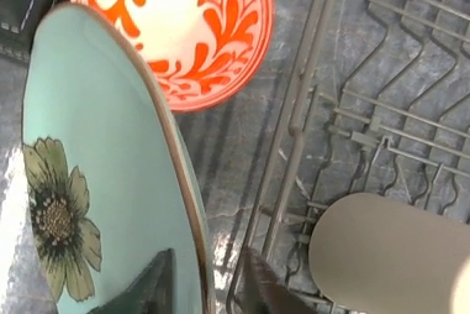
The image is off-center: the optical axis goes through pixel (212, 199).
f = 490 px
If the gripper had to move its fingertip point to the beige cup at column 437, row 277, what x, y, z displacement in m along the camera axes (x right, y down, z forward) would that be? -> 0.116, 0.021, 0.097
